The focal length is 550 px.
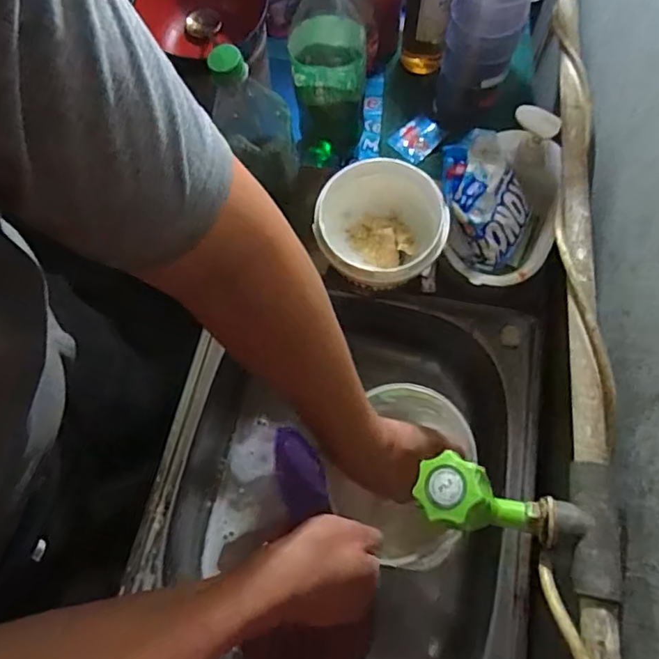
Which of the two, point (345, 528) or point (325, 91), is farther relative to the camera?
point (325, 91)

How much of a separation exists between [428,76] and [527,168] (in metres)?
0.255

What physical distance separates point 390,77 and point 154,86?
610mm

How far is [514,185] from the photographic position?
1.978 ft

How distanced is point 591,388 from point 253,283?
0.276 m

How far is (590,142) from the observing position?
0.543 m

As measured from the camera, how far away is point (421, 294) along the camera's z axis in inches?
26.80

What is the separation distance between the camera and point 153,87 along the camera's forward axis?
0.812 ft

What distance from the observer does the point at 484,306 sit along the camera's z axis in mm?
674

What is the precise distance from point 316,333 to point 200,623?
200 mm

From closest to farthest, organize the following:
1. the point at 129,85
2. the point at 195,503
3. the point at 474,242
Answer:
the point at 129,85
the point at 474,242
the point at 195,503

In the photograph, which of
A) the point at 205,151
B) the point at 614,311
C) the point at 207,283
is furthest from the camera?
the point at 614,311

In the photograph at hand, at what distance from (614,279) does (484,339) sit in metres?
0.190

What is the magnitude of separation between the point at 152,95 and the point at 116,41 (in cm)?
2.9

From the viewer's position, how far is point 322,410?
0.461 metres

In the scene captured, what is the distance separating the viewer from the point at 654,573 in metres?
0.410

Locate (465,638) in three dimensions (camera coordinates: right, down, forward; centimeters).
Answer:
(15.6, 35.4, 68.4)

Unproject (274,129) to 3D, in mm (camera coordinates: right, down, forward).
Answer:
(-55, -195, 516)

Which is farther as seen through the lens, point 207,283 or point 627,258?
point 627,258

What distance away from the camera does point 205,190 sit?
29.0 cm

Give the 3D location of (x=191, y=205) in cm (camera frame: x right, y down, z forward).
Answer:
(-7.4, -6.7, 28.5)

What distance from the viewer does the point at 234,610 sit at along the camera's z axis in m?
0.377

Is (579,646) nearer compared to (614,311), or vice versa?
(579,646)
